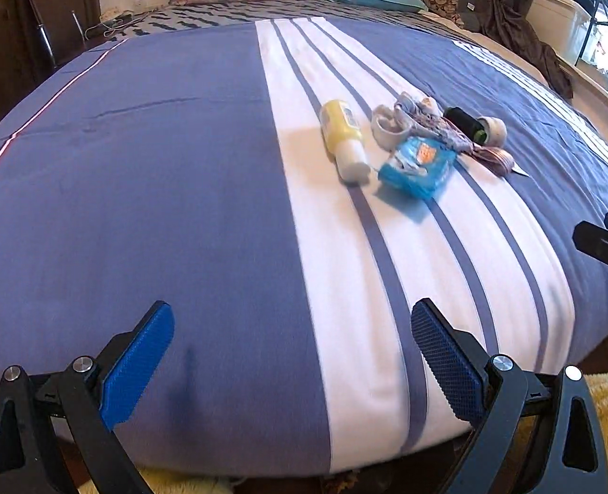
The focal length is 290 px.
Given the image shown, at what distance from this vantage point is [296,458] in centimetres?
11.8

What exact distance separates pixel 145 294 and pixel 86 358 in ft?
0.283

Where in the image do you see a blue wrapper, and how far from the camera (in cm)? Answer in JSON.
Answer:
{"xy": [416, 167], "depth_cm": 19.5}

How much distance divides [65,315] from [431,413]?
0.218 meters

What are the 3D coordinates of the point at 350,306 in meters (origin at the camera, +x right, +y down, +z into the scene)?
(0.025, 0.031, 0.151)

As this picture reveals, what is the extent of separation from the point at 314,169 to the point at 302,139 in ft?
0.142

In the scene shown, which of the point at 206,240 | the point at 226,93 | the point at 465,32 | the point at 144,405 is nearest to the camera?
the point at 144,405

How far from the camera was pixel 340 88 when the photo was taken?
317 mm

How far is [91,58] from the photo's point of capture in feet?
1.497

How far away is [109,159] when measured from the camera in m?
0.217

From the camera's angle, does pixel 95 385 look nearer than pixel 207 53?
Yes

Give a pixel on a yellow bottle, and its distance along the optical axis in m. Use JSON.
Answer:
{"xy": [340, 136], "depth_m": 0.210}

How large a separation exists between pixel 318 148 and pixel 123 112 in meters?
0.242

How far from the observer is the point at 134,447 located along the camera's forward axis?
0.347 ft

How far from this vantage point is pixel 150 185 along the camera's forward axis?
0.198 metres

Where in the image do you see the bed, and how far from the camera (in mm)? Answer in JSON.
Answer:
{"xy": [128, 200], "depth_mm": 188}

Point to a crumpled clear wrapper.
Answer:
(407, 114)

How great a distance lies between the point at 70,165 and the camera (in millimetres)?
211

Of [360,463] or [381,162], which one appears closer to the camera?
[360,463]

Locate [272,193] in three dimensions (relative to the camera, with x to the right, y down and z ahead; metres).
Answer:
(-0.022, -0.037, 0.199)

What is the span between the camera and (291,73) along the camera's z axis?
0.347 m
